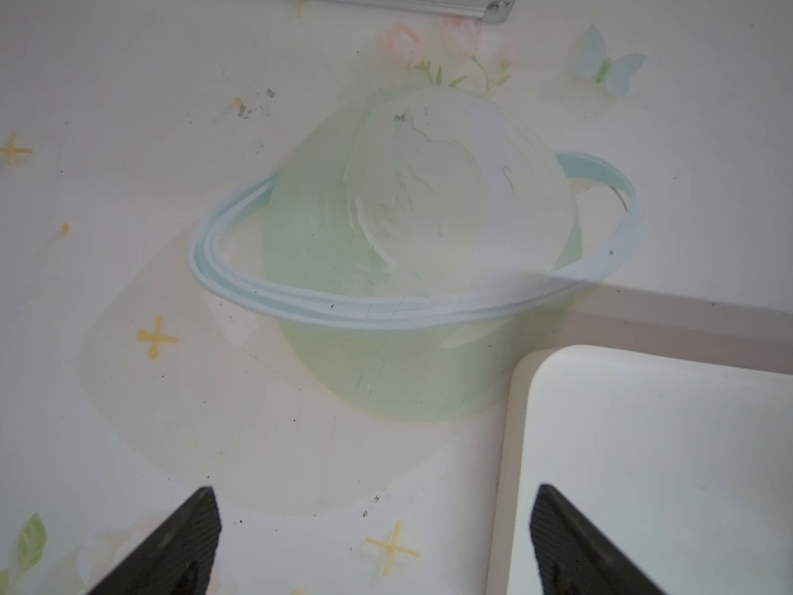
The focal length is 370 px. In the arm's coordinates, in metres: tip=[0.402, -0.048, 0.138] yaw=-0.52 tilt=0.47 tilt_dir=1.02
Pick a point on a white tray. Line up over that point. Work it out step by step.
White tray: at (740, 477)
Spot straight below the gripper: (377, 392)
Gap right in the picture ~ 0.226 m
Gap up in the picture ~ -0.052 m
Picture right, in the arm's axes = (cos(yaw), sin(yaw)) = (cos(-0.52), sin(-0.52)) = (0.868, -0.497)
Picture up, in the arm's axes = (-sin(yaw), cos(yaw)) = (0.497, 0.868)
Move = gap right * picture right + gap up * picture up = 0.226 * (0.868, -0.497) + (-0.052) * (0.497, 0.868) = (0.170, -0.157) m
Goal = tip + move = (0.402, -0.048) + (0.170, -0.157) = (0.572, -0.205) m
Length of the move = sqrt(0.170**2 + (-0.157)**2) = 0.231 m
Lined up before moving (within 0.02 m)? 0.231 >= 0.02, so no
